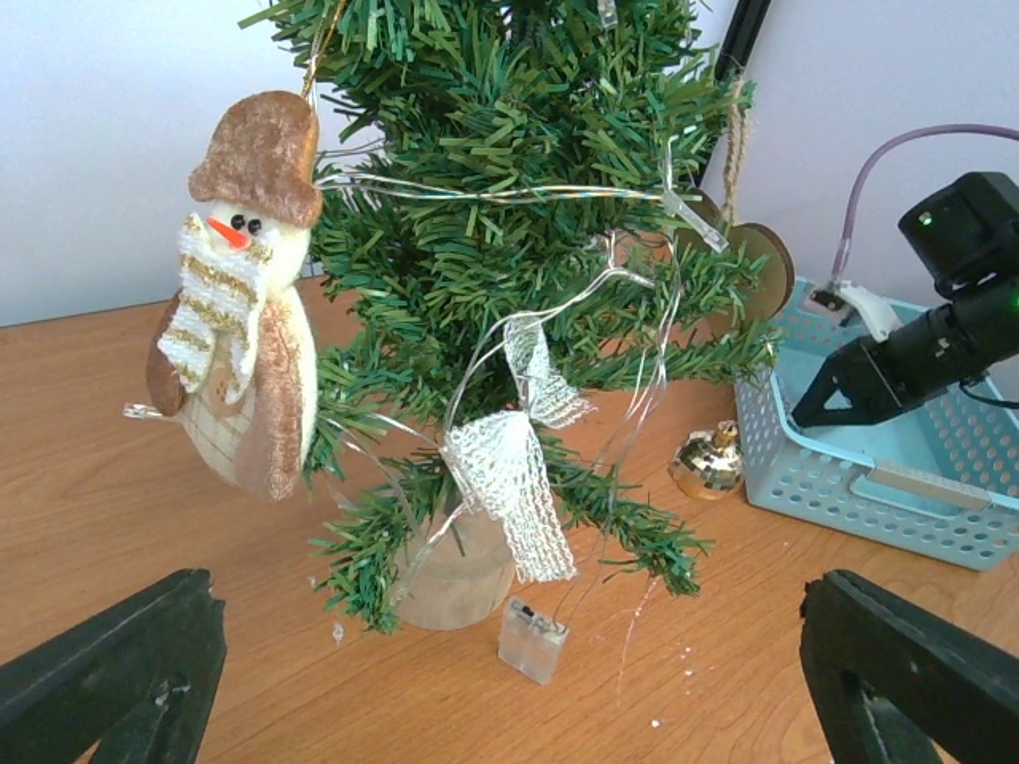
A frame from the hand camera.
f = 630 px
**Question:** Give your best guess for how wide the small gold bell is.
A) 11.9 cm
B) 2.0 cm
C) 3.6 cm
D) 6.6 cm
**Answer:** C

**Question:** Based on this photo, what's the distance between the pale blue basket at <925, 481> and the small gold bell at <706, 468>?
A) 21.5 cm
B) 11.3 cm
C) 3.1 cm
D) 5.9 cm
**Answer:** A

**Question:** What is the distance between the camera and the tree?
A) 25.3 cm
B) 10.7 cm
C) 7.0 cm
D) 16.5 cm
**Answer:** D

